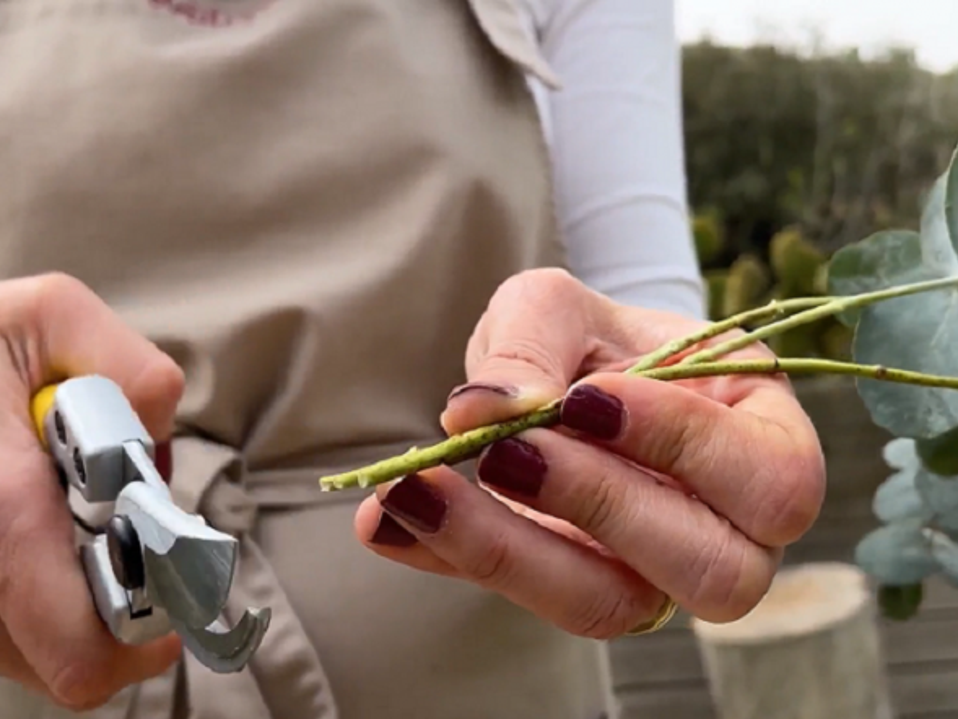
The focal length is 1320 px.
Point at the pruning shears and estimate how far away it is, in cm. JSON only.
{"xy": [142, 529], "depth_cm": 24.2}
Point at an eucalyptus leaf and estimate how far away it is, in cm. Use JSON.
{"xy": [923, 342], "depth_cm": 28.1}
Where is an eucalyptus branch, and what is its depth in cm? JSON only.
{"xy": [872, 298], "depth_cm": 28.1}
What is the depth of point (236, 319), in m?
0.403
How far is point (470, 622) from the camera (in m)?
0.405
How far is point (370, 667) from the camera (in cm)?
39.8
